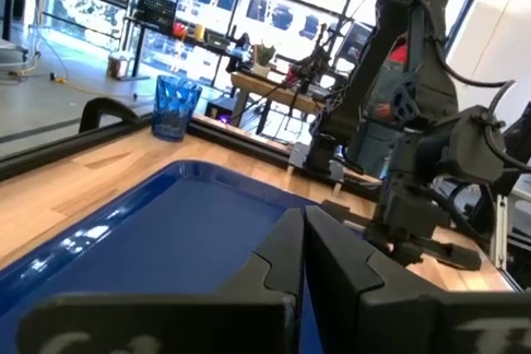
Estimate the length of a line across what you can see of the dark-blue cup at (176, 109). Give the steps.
Real size ≈ 7.5 cm
Edges: (154, 102), (191, 115)
Size in the image = √((191 − 154)² + (115 − 102)²) = 39 px
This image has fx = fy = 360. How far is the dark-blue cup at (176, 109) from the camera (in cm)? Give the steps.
Depth = focal length × real size ÷ size in the image = 360 × 7.5 ÷ 39 = 69.2 cm
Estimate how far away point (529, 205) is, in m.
1.906
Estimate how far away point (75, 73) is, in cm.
398.8
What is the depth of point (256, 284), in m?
0.061
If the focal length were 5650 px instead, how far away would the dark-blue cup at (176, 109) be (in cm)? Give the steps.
Depth = focal length × real size ÷ size in the image = 5650 × 7.5 ÷ 39 = 1086.5 cm
